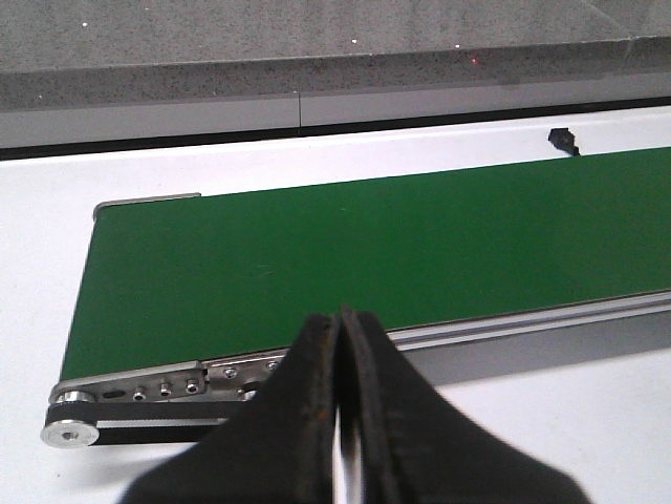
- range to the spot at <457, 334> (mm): 325
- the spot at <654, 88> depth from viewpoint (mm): 647
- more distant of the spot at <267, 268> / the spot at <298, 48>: spot at <298, 48>
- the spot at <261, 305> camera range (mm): 325
